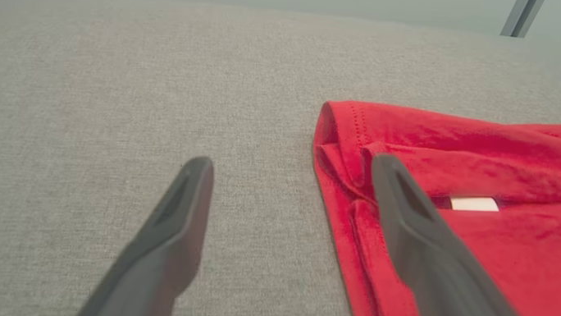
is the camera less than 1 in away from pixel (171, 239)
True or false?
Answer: false
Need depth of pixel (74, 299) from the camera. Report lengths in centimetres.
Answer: approximately 17 cm
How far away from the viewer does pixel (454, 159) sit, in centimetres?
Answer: approximately 23 cm
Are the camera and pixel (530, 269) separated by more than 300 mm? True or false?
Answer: false
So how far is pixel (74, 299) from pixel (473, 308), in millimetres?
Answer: approximately 162 mm
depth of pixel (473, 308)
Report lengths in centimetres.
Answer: approximately 7 cm
